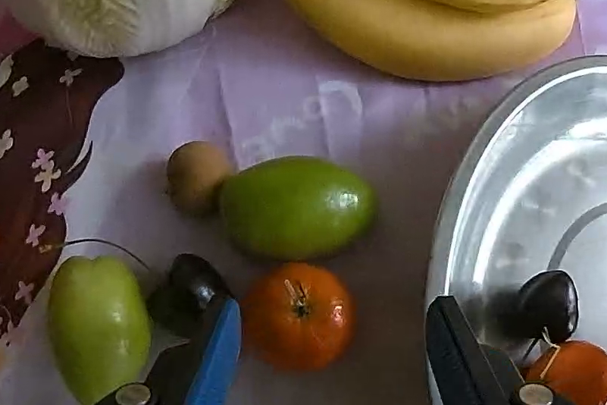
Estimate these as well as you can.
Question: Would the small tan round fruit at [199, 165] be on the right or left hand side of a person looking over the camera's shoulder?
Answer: left

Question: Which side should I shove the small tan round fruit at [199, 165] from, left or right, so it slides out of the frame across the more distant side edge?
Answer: left

